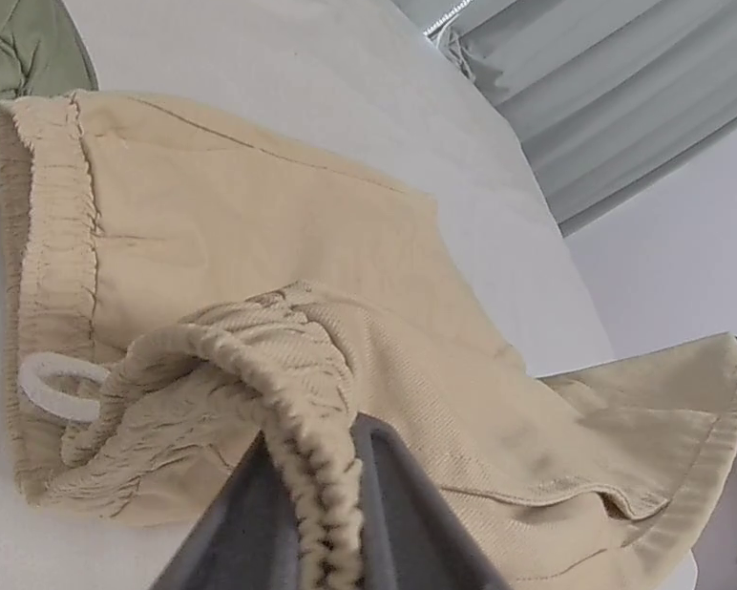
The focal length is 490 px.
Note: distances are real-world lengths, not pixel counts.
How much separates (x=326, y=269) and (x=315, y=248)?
1.7cm

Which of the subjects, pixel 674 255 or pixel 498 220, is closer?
pixel 498 220

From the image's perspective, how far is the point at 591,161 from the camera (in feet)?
6.17

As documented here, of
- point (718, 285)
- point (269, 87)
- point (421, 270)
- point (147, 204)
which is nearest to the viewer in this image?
point (147, 204)

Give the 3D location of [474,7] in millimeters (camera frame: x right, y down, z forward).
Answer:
(320, -792, 1230)

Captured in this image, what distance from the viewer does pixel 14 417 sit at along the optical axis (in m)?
0.16

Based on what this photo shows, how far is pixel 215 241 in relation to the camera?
0.24 meters

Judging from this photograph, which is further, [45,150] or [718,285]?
[718,285]

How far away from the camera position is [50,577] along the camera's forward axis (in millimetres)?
150

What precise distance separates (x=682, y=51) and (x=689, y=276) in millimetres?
924

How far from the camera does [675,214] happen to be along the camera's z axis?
6.461ft

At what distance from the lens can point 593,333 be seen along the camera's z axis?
3.596 ft

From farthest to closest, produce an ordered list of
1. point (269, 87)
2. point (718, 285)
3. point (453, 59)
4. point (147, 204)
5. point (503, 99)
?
point (718, 285) > point (503, 99) > point (453, 59) > point (269, 87) > point (147, 204)

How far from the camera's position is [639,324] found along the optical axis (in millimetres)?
2034

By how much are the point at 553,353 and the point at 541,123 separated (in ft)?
4.09

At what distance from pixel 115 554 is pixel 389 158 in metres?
0.47

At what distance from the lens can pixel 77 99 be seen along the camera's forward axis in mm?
180

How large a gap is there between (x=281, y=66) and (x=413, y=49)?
68.8cm

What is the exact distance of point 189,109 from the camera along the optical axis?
261 mm

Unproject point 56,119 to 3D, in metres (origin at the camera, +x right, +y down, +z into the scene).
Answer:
(-0.127, -0.066, 0.168)

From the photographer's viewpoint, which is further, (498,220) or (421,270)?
(498,220)

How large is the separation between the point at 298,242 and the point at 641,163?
6.817 ft

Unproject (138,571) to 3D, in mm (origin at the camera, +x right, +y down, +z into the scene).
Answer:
(-85, 113, 178)
